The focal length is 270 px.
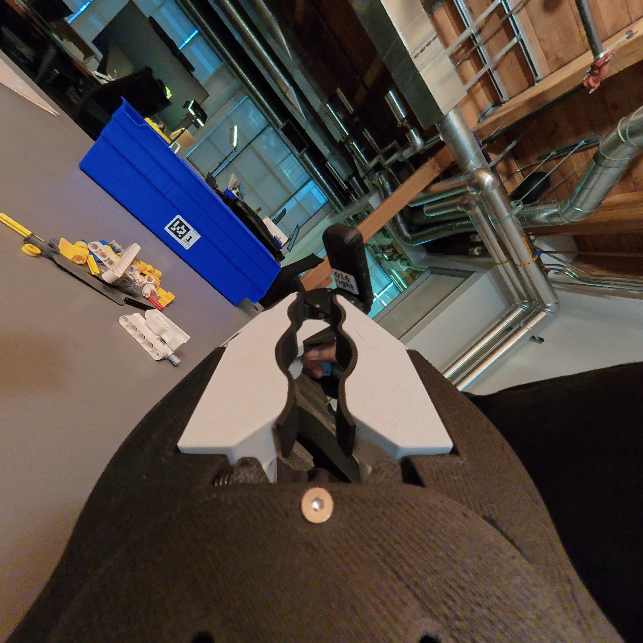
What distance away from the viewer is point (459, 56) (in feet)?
8.475

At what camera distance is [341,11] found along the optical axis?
307.0cm

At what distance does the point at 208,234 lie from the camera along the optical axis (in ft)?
1.314

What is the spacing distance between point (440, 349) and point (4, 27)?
4179 mm

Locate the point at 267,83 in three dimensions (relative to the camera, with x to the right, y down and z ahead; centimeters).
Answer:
(-97.4, -428.4, 485.7)

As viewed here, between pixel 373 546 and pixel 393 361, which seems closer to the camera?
pixel 373 546

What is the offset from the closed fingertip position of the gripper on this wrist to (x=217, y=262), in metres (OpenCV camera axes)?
(-0.161, -0.077, 0.267)

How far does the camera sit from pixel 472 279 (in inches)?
123.74

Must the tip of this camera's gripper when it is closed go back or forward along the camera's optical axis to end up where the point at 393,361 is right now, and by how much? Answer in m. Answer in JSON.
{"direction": "back", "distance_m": 0.064}

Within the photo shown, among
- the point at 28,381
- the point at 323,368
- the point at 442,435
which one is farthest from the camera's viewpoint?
the point at 323,368

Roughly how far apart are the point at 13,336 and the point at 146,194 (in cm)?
32.0

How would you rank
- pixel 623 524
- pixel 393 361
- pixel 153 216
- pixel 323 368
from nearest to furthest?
1. pixel 393 361
2. pixel 623 524
3. pixel 323 368
4. pixel 153 216

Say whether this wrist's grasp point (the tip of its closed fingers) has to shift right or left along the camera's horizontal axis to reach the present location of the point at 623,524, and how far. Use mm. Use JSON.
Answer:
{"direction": "right", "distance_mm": 184}

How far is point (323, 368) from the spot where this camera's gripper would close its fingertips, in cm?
18.9

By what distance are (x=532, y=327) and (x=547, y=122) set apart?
1885 millimetres

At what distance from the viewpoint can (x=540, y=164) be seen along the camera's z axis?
2.556 metres

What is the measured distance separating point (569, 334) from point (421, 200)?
1994mm

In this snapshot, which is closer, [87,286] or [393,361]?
[393,361]

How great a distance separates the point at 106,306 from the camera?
188 mm

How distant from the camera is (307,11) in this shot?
11.260 ft

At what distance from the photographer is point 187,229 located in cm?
39.3

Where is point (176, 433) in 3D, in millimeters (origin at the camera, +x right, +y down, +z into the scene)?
(-36, 28, 67)

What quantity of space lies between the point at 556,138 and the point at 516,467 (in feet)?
12.105

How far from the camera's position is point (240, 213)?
61.19 inches

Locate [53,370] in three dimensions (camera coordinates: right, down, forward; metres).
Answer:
(-0.124, 0.023, 0.124)

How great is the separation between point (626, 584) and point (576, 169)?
3657 mm

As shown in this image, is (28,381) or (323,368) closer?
(28,381)
